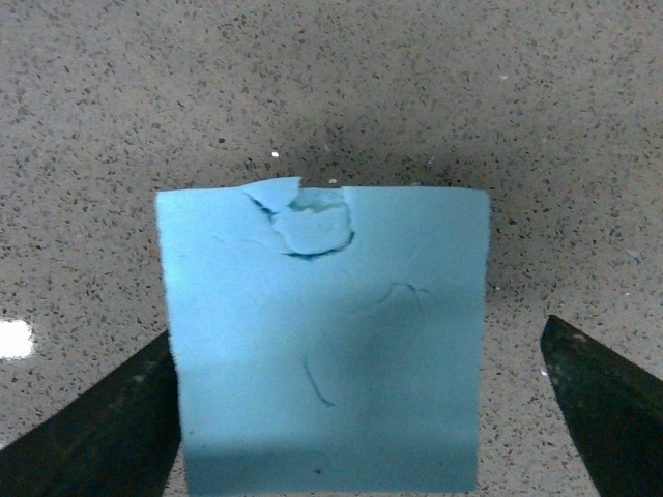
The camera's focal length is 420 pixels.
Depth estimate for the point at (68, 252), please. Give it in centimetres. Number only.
19.0
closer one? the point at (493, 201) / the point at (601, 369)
point at (601, 369)
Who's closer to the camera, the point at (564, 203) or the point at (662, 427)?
point at (662, 427)
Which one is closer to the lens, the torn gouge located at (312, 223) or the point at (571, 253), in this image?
torn gouge located at (312, 223)
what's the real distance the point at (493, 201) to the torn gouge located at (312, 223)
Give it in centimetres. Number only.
14.7
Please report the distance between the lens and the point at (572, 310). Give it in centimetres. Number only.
19.9
